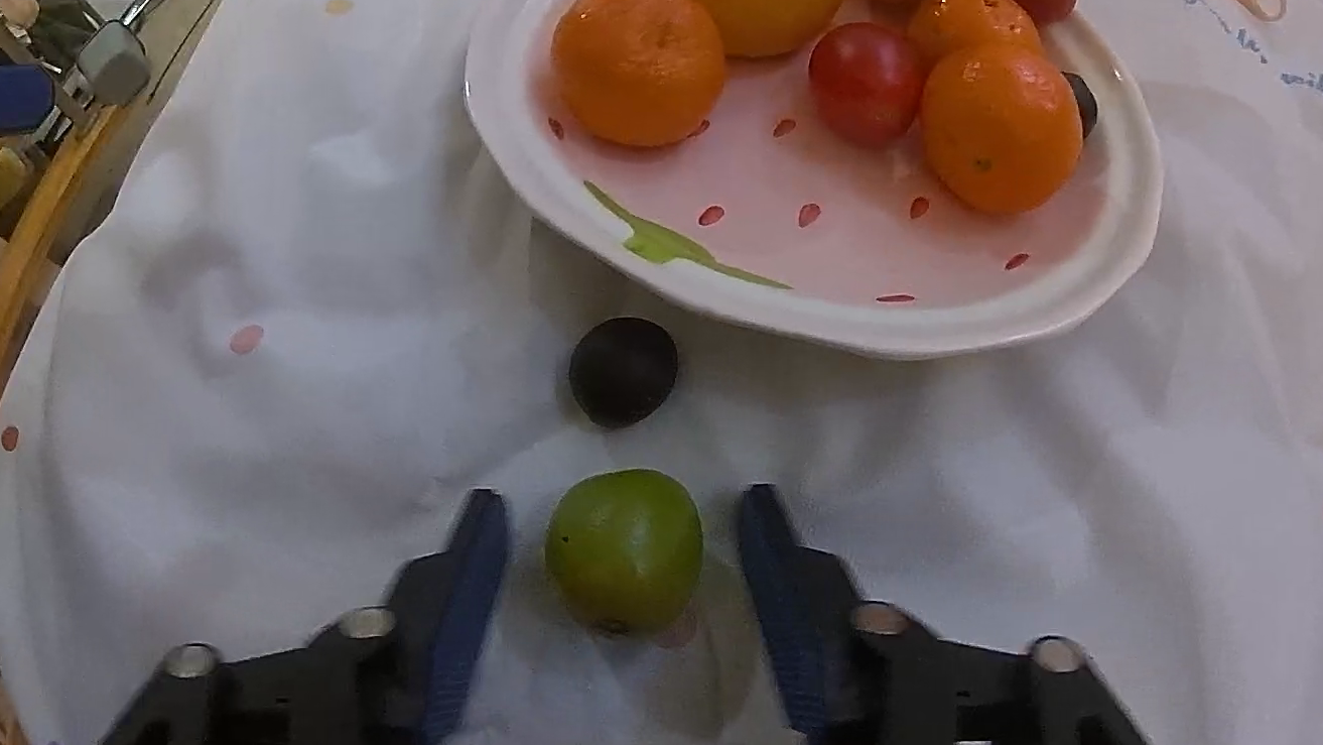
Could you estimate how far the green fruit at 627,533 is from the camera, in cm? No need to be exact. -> 10
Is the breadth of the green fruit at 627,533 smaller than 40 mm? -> Yes
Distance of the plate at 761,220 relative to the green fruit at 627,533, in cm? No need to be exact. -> 8
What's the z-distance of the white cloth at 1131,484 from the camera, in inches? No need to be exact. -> 4
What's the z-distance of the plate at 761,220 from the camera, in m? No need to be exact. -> 0.15
